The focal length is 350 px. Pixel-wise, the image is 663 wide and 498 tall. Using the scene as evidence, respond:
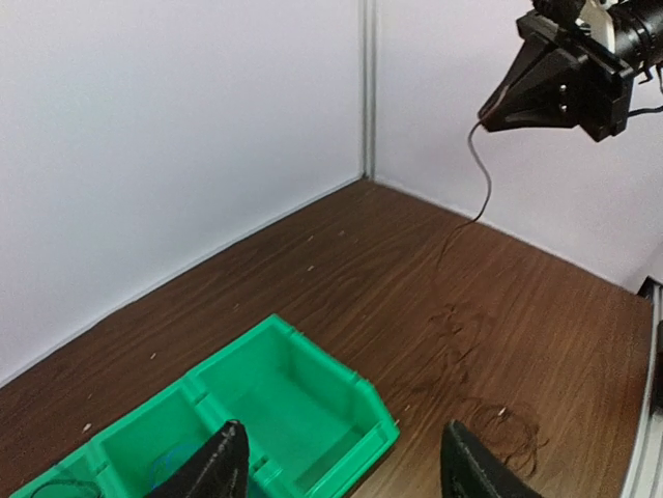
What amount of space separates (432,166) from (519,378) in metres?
0.525

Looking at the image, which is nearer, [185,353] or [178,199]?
[185,353]

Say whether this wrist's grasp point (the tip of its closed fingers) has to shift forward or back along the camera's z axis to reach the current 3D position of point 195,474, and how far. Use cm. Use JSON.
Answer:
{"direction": "back", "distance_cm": 3.2}

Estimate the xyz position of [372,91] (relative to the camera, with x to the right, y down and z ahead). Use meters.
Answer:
(0.076, -0.395, 0.758)

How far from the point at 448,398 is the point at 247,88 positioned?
568 mm

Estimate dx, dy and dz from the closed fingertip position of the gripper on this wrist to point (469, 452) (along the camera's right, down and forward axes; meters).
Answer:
(0.030, -0.007, -0.022)

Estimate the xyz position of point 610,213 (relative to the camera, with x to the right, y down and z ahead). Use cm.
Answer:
(50.8, -8.7, 51.7)

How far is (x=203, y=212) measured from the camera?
0.588m

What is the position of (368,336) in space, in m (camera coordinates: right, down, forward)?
(0.037, 0.102, 0.452)

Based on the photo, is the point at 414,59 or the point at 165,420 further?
the point at 414,59

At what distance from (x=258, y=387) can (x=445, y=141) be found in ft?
2.012

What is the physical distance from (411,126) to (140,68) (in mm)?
574

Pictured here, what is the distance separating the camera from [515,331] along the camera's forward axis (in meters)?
0.444

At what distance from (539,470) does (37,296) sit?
709 millimetres

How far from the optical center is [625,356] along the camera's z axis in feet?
1.256

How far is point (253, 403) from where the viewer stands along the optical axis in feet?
1.214

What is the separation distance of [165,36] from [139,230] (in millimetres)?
308

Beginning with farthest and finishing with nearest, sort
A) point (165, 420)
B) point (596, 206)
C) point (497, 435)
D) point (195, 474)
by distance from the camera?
point (596, 206), point (497, 435), point (165, 420), point (195, 474)

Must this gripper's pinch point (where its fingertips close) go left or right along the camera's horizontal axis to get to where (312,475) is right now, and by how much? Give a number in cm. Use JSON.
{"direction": "left", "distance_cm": 2.9}

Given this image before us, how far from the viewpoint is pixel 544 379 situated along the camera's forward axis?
1.234ft

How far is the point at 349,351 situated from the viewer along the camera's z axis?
1.420 ft

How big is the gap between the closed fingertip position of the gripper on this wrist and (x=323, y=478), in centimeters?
21.8

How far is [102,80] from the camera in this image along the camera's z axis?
361mm

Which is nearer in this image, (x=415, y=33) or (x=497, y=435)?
(x=497, y=435)

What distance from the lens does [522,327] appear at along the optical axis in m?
0.449

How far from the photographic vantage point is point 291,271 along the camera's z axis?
1.843 ft

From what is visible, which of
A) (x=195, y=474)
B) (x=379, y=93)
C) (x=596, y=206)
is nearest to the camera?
(x=195, y=474)
